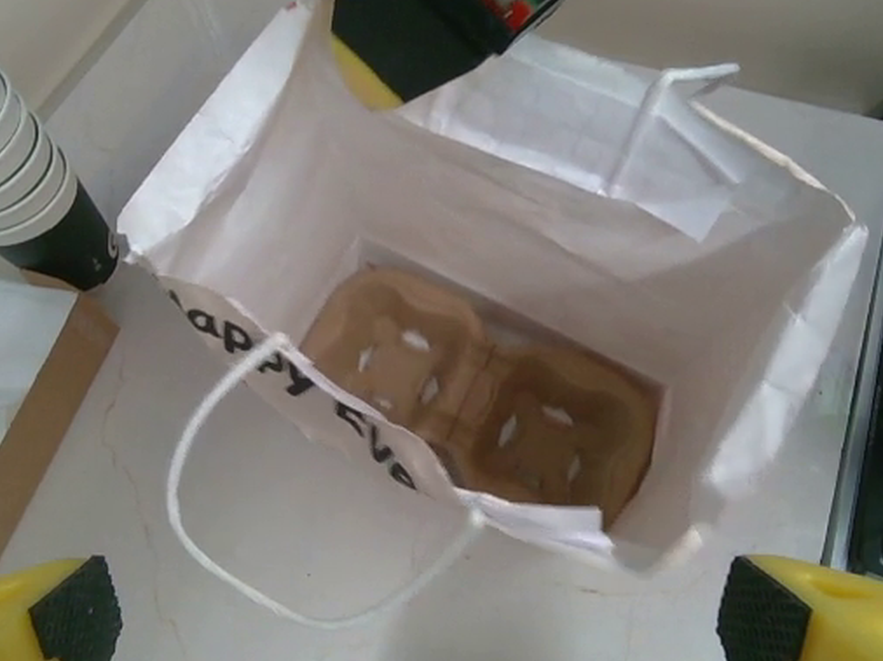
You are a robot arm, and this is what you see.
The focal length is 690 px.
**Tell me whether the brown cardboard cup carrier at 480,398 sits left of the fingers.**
No.

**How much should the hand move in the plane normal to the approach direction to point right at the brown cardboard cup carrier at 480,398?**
Right 4.2cm; down 13.2cm.

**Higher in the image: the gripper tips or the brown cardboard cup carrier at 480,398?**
The brown cardboard cup carrier at 480,398.

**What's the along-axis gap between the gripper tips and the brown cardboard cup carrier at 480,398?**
Approximately 27.2cm.

